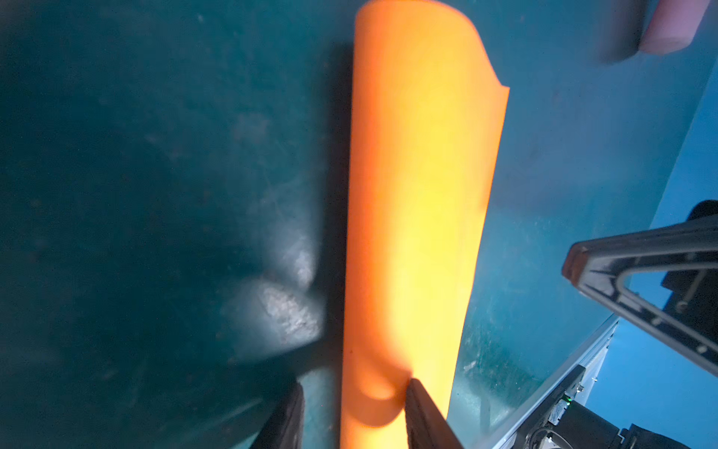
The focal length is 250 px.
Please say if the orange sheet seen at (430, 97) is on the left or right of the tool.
I'm going with right.
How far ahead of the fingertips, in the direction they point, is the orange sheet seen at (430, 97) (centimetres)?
Still 1.1 centimetres.
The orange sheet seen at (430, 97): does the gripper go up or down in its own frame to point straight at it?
The gripper should go up.
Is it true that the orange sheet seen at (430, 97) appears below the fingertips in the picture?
No.
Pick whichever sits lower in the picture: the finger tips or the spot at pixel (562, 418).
The spot at pixel (562, 418) is lower in the picture.
